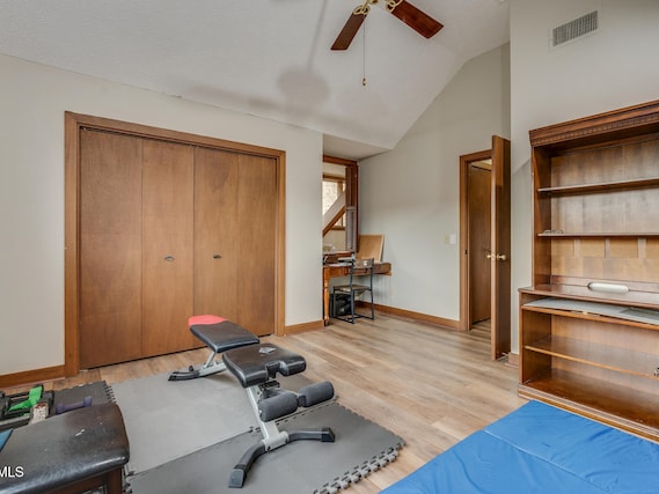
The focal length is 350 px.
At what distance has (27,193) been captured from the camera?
9.16ft

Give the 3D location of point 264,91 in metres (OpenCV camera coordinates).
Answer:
(-0.69, -1.66, 3.74)

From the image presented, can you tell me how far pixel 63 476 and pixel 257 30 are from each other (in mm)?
3317

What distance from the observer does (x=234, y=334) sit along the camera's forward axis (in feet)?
8.40

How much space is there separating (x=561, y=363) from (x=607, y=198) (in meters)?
1.35

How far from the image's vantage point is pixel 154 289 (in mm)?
3448

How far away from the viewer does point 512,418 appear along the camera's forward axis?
5.71 ft

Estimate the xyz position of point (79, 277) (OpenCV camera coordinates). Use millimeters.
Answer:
(-2183, 263, 3065)

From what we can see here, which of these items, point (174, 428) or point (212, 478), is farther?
point (174, 428)

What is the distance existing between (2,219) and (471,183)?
4810 mm

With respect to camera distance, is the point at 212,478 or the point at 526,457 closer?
the point at 526,457

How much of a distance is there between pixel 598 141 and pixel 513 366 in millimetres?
1999

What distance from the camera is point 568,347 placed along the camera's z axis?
9.00 ft

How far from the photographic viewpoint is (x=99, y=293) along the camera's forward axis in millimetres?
3167

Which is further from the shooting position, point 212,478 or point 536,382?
point 536,382

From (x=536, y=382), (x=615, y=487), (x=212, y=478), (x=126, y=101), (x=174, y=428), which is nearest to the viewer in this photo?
(x=615, y=487)

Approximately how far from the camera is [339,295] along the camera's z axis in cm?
534

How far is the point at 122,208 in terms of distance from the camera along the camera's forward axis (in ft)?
10.7

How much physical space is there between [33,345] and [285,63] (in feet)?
11.0

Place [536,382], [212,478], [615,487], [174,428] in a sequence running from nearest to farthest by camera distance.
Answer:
1. [615,487]
2. [212,478]
3. [174,428]
4. [536,382]

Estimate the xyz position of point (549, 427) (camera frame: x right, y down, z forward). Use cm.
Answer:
(104, 85, 163)

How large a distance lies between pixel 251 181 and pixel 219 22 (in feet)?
5.19

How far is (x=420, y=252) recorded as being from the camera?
4.97 m
